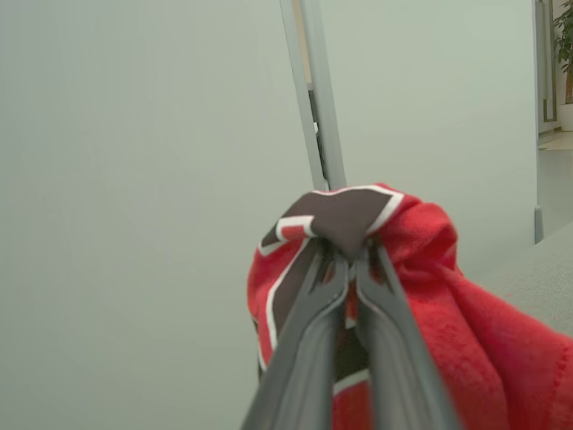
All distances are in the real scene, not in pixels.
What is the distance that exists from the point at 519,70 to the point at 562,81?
3.630 meters

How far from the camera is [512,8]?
106.9 cm

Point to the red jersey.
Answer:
[518,394]

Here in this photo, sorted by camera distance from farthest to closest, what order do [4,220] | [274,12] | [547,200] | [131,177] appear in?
1. [547,200]
2. [274,12]
3. [131,177]
4. [4,220]

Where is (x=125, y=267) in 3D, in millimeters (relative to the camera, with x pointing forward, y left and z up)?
(590, 241, -80)

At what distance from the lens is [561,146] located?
362.1 centimetres

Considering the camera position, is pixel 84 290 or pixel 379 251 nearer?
pixel 379 251

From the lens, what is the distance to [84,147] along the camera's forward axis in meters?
0.550

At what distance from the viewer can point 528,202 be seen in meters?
1.222

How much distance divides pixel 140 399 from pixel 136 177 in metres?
0.357

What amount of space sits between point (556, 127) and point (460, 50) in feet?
13.357

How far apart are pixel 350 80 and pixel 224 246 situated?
436 millimetres

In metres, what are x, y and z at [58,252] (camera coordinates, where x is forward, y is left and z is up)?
(0.544, 0.312, -0.052)

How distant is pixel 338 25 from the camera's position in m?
0.745

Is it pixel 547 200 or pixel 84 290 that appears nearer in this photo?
pixel 84 290

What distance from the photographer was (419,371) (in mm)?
59

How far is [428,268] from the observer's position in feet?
0.312

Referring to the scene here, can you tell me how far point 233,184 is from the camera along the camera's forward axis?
666mm
